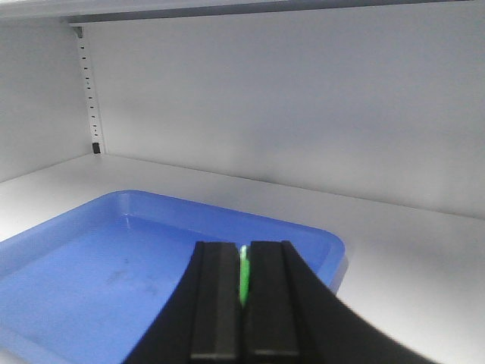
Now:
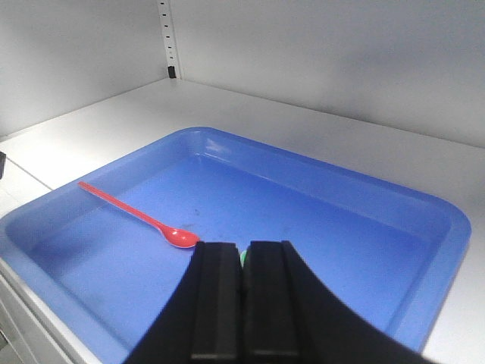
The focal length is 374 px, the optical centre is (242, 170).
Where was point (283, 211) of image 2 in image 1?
hidden
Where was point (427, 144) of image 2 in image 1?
[318, 197]
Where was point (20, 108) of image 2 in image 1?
out of view
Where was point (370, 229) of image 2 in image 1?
hidden
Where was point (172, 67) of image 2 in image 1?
[96, 144]
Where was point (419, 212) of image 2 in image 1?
[310, 243]
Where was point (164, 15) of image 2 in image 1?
[90, 98]
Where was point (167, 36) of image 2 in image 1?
[93, 116]
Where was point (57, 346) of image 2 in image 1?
out of view
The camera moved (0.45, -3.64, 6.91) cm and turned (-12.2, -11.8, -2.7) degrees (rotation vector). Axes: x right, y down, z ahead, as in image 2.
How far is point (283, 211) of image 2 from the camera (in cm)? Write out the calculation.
In image 1: hidden, so can't triangulate
Depth ≈ 35.6 cm
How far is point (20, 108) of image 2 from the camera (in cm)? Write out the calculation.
In image 1: out of view, so can't triangulate
Depth ≈ 56.7 cm
